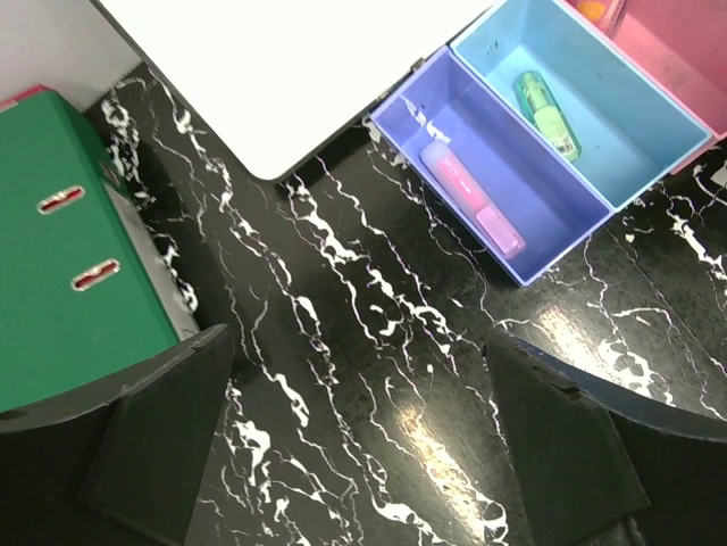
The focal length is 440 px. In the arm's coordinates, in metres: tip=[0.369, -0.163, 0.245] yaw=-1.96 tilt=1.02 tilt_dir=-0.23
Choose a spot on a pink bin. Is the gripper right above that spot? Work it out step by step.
Pink bin: pixel (673, 39)
Where the gripper would land: (429, 336)
Offset right in the image: about 0.193 m
Offset up in the image: about 0.230 m
Image right, in the arm's axes = (cos(yaw), sin(yaw)) = (cos(-1.96), sin(-1.96)) = (-0.379, -0.925)
Image up, in the arm's axes = (-sin(yaw), cos(yaw)) = (0.925, -0.379)
Move = offset right * image right + offset up * image up = 0.193 * (-0.379, -0.925) + 0.230 * (0.925, -0.379) = (0.140, -0.266) m
Goal = tip + move = (0.369, -0.163) + (0.140, -0.266) = (0.509, -0.429) m
Distance to move = sqrt(0.140^2 + (-0.266)^2) = 0.301 m
Lined up (within 0.02 m)? 0.301 >= 0.02, so no
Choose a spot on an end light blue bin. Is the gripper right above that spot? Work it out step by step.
End light blue bin: pixel (546, 199)
Where the gripper would land: (429, 336)
Offset right in the image: about 0.097 m
Offset up in the image: about 0.111 m
Image right, in the arm's axes = (cos(yaw), sin(yaw)) = (cos(-1.96), sin(-1.96)) = (-0.379, -0.925)
Image up, in the arm's axes = (-sin(yaw), cos(yaw)) = (0.925, -0.379)
Move = offset right * image right + offset up * image up = 0.097 * (-0.379, -0.925) + 0.111 * (0.925, -0.379) = (0.066, -0.132) m
Goal = tip + move = (0.369, -0.163) + (0.066, -0.132) = (0.435, -0.295) m
Distance to move = sqrt(0.066^2 + (-0.132)^2) = 0.148 m
Lined up (within 0.02 m)? 0.148 >= 0.02, so no
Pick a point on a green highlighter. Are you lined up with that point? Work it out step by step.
Green highlighter: pixel (539, 105)
Where the gripper would land: (429, 336)
Offset right in the image: about 0.093 m
Offset up in the image: about 0.187 m
Image right, in the arm's axes = (cos(yaw), sin(yaw)) = (cos(-1.96), sin(-1.96)) = (-0.379, -0.925)
Image up, in the arm's axes = (-sin(yaw), cos(yaw)) = (0.925, -0.379)
Move = offset right * image right + offset up * image up = 0.093 * (-0.379, -0.925) + 0.187 * (0.925, -0.379) = (0.138, -0.157) m
Goal = tip + move = (0.369, -0.163) + (0.138, -0.157) = (0.507, -0.320) m
Distance to move = sqrt(0.138^2 + (-0.157)^2) = 0.209 m
Lined up (within 0.02 m)? 0.209 >= 0.02, so no
